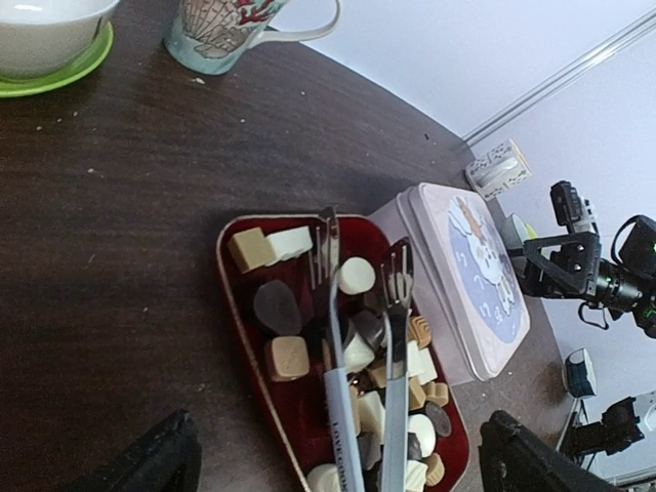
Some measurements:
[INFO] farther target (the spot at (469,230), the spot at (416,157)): The spot at (416,157)
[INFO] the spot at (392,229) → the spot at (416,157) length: 26.1 cm
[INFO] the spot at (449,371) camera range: 27.3 cm
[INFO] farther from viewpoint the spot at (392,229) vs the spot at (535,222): The spot at (535,222)
